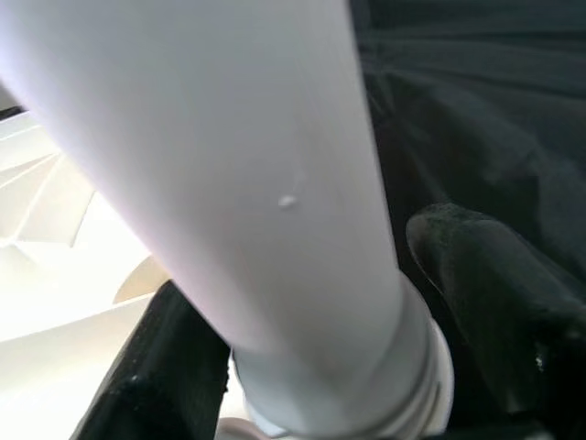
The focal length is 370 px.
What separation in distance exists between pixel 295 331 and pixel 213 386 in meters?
0.02

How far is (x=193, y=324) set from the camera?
2.69 inches

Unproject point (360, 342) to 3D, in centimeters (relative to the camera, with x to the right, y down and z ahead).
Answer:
(1.2, 2.2, 6.4)

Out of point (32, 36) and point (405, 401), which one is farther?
point (405, 401)

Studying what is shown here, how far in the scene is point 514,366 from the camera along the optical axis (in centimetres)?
6.2

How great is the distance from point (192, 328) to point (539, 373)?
0.192 ft

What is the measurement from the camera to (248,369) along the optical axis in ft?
0.23

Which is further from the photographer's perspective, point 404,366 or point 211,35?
point 404,366

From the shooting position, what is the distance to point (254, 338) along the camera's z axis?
62mm

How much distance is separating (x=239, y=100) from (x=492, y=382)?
0.215 ft

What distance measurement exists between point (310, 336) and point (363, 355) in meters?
0.01

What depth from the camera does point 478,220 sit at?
0.08 m

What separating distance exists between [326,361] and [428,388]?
26 millimetres

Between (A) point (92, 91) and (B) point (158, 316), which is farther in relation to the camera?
(B) point (158, 316)

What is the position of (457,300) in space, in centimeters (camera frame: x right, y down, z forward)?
(3.3, 1.7, 7.3)

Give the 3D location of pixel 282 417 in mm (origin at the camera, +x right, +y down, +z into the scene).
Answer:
(-2, 41, 74)

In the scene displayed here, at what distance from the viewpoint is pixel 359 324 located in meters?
0.06

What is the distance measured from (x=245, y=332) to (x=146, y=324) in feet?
0.07

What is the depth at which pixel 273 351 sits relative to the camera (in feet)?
0.21

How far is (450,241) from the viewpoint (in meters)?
0.08

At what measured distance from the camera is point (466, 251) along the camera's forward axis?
0.07 m
